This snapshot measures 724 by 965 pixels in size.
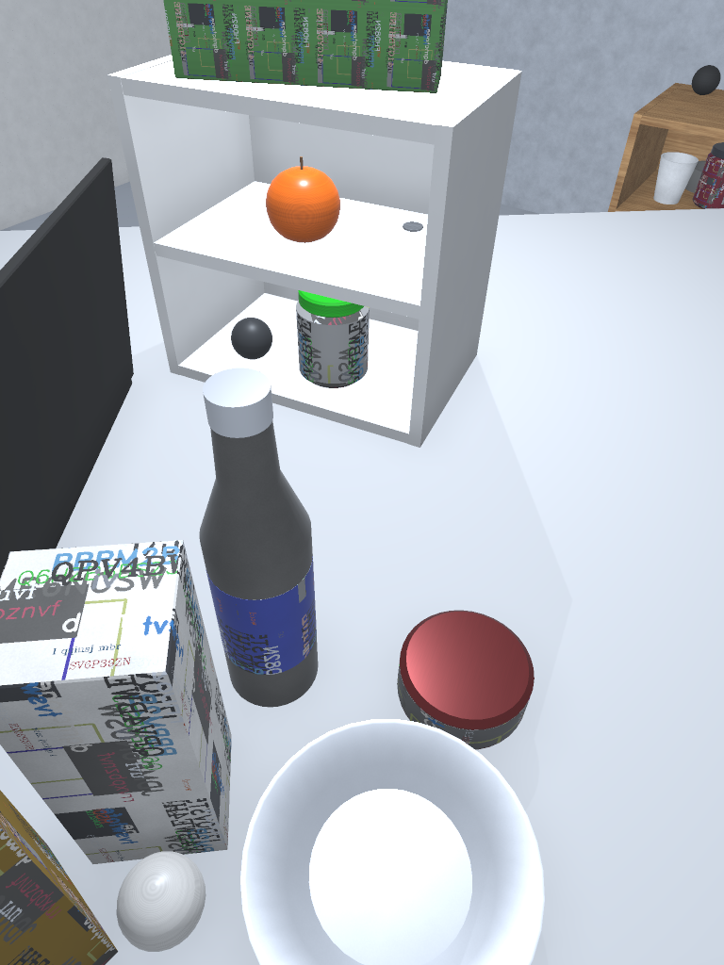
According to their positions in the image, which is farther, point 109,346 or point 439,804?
point 109,346

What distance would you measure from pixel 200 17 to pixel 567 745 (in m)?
0.56

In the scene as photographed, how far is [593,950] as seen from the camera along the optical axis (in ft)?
1.12

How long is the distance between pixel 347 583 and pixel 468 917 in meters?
0.23

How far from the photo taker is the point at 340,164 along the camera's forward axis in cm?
67.1

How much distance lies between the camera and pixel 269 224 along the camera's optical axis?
0.64 metres

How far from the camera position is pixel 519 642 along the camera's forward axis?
1.422ft

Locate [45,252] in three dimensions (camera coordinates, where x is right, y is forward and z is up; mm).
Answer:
(-209, 441, 152)

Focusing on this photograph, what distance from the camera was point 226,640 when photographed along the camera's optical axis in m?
0.40

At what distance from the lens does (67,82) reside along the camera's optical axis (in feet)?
10.44

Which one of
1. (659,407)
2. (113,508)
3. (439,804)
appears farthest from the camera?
(659,407)

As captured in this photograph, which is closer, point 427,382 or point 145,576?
point 145,576

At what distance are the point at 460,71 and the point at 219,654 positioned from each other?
1.643ft

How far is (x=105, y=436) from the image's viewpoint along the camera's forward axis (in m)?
0.62

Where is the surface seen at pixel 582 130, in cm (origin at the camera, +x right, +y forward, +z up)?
(103.1, 313.0, 164.9)

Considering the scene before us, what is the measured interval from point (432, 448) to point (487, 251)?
0.20 meters

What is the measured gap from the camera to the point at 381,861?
365mm

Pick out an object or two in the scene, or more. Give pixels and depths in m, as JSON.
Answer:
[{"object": "jar", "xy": [332, 340], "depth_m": 0.627}, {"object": "box", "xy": [115, 698], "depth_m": 0.252}]
